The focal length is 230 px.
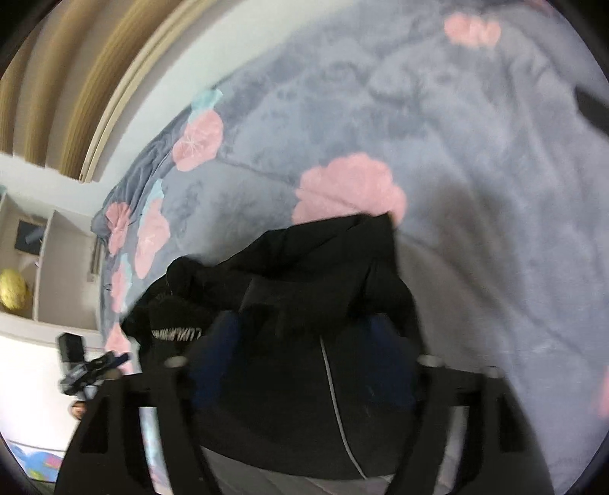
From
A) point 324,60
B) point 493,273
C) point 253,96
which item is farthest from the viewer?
point 253,96

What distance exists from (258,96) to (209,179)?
0.214 m

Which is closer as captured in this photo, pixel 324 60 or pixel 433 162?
pixel 433 162

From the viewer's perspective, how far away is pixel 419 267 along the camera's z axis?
0.227m

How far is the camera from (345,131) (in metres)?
0.304

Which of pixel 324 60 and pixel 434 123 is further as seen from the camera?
pixel 324 60

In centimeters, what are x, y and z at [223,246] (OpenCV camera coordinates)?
(-14.1, -1.1, 39.7)

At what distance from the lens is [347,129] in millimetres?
302

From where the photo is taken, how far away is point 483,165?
19.5 cm

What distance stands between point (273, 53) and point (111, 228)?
38.86 inches

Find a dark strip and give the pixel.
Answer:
(593, 110)

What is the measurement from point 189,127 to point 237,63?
229 mm

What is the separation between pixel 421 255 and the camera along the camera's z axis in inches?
9.02

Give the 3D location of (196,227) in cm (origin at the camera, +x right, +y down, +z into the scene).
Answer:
(-22.6, -5.5, 45.7)

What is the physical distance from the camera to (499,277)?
17.7 centimetres

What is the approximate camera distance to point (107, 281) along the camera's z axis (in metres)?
0.766

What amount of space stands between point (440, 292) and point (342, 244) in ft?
0.394

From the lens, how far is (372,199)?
0.271 meters

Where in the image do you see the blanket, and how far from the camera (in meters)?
(456, 133), 0.214 meters
